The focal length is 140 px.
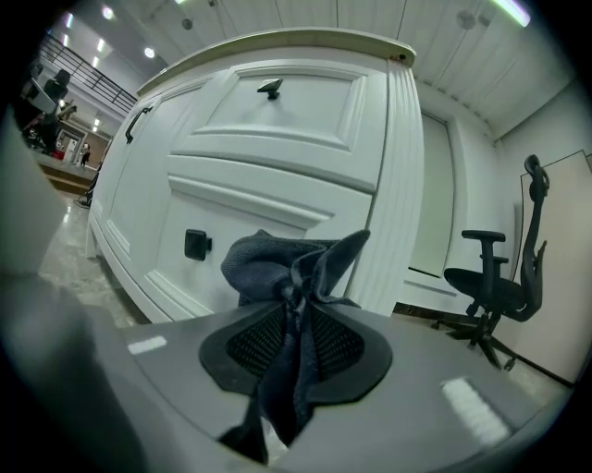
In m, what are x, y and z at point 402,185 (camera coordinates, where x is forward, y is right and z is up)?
(0.115, 0.102, 0.047)

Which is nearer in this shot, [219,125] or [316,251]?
[316,251]

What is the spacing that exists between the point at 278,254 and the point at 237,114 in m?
0.193

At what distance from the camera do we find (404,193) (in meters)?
0.114

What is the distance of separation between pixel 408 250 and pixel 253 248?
14.0cm

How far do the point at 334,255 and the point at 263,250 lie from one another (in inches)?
2.27

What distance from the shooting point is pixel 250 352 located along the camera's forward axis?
61 mm

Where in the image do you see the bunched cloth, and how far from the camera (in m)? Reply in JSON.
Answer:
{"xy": [277, 269], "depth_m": 0.109}

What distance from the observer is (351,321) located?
0.067 meters

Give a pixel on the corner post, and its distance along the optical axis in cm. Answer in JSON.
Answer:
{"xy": [399, 185], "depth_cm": 11.5}

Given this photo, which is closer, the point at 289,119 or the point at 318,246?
the point at 318,246

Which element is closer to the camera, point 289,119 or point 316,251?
point 316,251

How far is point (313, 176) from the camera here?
0.123 m

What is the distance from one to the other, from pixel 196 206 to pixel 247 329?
0.457 ft

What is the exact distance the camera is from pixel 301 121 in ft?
0.437

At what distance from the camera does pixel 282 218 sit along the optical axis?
123 millimetres

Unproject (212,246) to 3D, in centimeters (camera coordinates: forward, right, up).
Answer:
(12.8, -8.9, -1.3)

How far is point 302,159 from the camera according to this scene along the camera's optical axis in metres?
0.125

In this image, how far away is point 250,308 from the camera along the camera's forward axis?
0.088 metres
